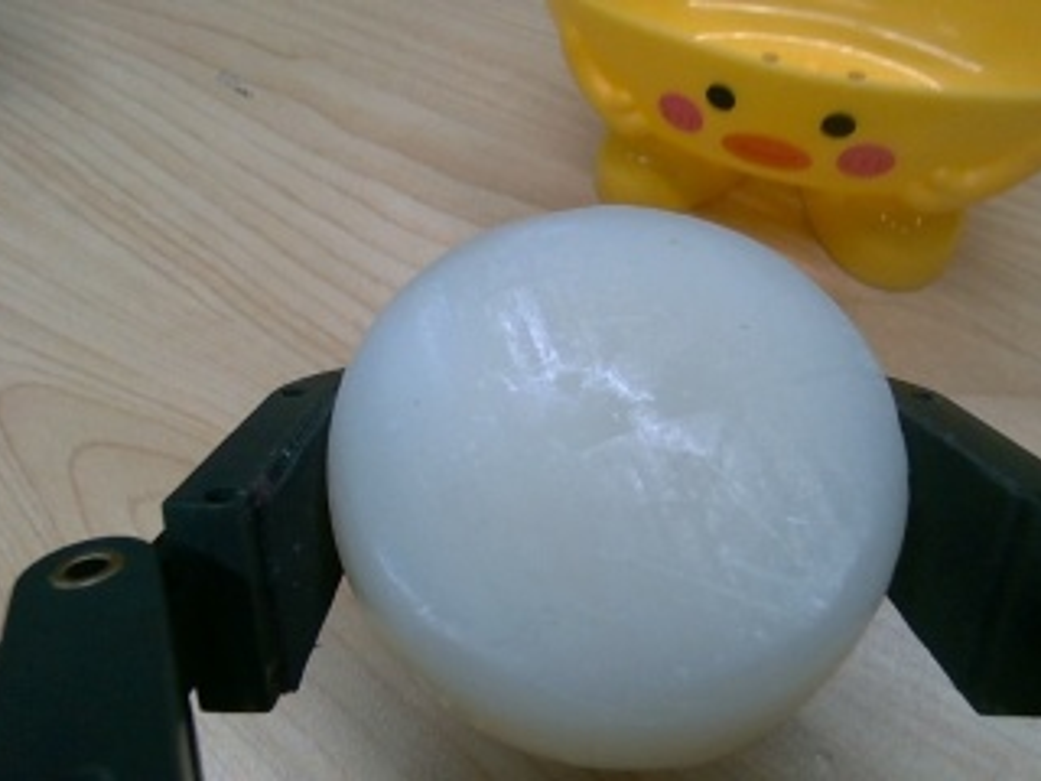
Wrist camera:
Query: What is the position of the white ball in centimeters, measured from the camera along the axes x right, y down, z forward?
Result: (0.8, 0.8, 7.0)
